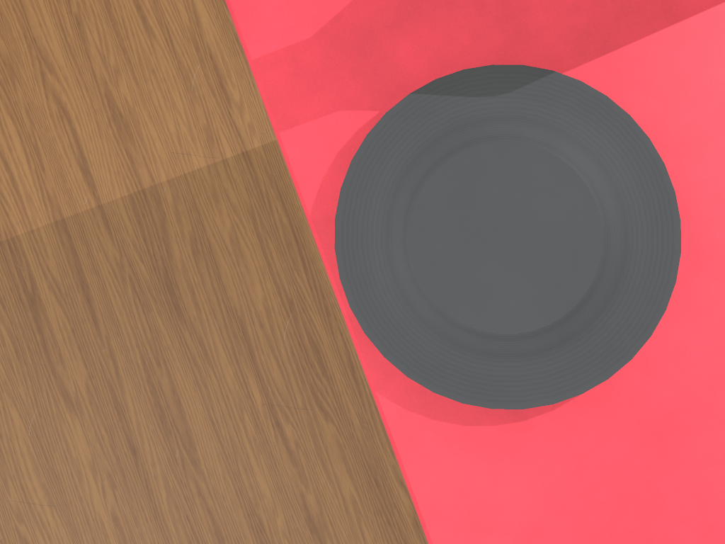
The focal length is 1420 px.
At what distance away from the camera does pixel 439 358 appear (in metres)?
0.738

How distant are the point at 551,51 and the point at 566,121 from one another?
4.2cm

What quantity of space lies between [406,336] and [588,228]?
0.114 metres

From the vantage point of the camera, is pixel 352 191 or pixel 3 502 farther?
pixel 3 502

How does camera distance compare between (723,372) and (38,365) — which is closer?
(723,372)

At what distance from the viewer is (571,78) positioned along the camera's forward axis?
2.456 feet

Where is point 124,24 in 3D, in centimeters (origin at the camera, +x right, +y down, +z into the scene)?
(-26.9, -28.0, 160.4)

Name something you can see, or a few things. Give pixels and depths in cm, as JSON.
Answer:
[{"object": "plate", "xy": [507, 236], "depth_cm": 75.2}]

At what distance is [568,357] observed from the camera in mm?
739

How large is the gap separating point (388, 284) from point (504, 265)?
63mm

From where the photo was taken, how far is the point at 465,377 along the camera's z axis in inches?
29.00

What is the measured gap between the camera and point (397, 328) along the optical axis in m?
0.739

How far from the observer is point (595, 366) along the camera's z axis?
73.7cm

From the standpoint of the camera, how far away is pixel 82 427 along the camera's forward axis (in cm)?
156.4

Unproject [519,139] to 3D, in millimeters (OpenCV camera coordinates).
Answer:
(84, -71, 755)

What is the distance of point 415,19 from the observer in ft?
2.512

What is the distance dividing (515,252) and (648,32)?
14.1 cm
